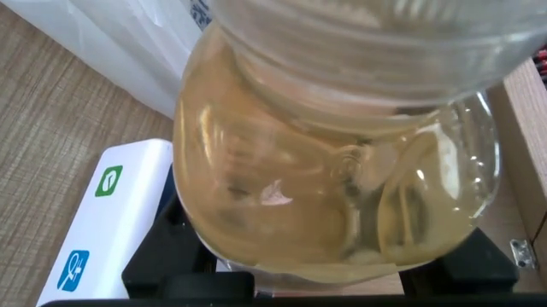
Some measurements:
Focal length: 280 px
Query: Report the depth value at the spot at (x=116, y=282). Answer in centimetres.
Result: Roughly 12.4 cm.
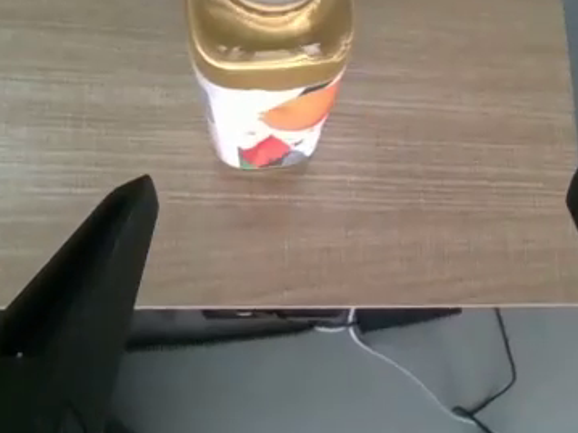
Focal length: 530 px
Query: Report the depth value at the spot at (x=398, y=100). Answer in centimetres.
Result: Roughly 33.4 cm.
